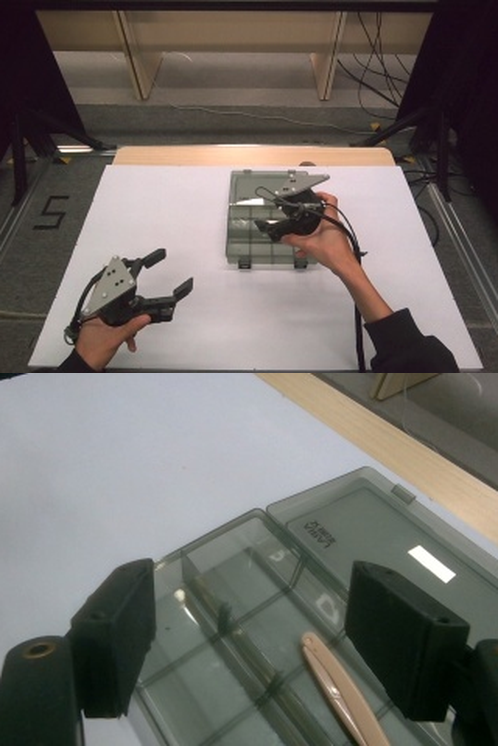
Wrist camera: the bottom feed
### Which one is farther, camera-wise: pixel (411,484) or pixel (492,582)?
pixel (411,484)

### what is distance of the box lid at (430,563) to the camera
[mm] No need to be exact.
about 273 mm

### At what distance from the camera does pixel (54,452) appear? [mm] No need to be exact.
about 304 mm

